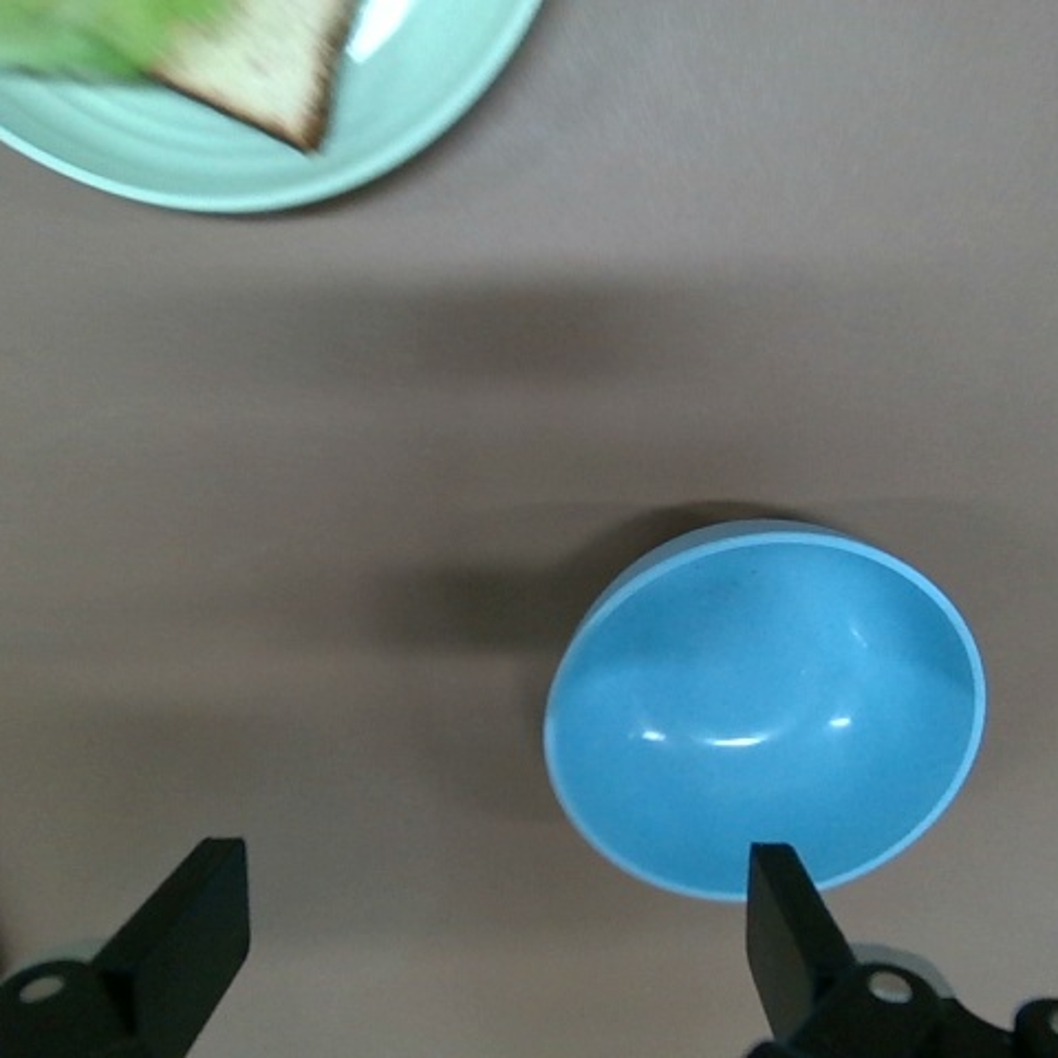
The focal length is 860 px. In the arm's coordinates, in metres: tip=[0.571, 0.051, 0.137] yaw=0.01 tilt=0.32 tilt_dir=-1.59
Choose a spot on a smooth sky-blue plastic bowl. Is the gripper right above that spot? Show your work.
Smooth sky-blue plastic bowl: at (772, 682)
Where the gripper would land: (528, 549)
Error right in the image ≈ 0.086 m
Error up in the image ≈ -0.045 m
Image right, in the arm's axes = (cos(yaw), sin(yaw)) = (cos(0.01), sin(0.01)) = (1.000, 0.010)
Image up, in the arm's axes = (-sin(yaw), cos(yaw)) = (-0.010, 1.000)
Move = error right * image right + error up * image up = 0.086 * (1.000, 0.010) + (-0.045) * (-0.010, 1.000) = (0.086, -0.044) m
Target = tip + move = (0.571, 0.051) + (0.086, -0.044) = (0.657, 0.007) m
Distance to move = sqrt(0.086^2 + (-0.044)^2) = 0.097 m
Lined up (within 0.02 m)? 0.097 >= 0.02, so no
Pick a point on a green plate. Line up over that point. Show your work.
Green plate: at (424, 56)
Where the gripper would land: (528, 549)
Error right in the image ≈ -0.023 m
Error up in the image ≈ 0.151 m
Image right, in the arm's axes = (cos(yaw), sin(yaw)) = (cos(0.01), sin(0.01)) = (1.000, 0.010)
Image up, in the arm's axes = (-sin(yaw), cos(yaw)) = (-0.010, 1.000)
Move = error right * image right + error up * image up = -0.023 * (1.000, 0.010) + 0.151 * (-0.010, 1.000) = (-0.025, 0.151) m
Target = tip + move = (0.571, 0.051) + (-0.025, 0.151) = (0.546, 0.202) m
Distance to move = sqrt((-0.025)^2 + 0.151^2) = 0.153 m
Lined up before moving (within 0.02 m)? 0.153 >= 0.02, so no
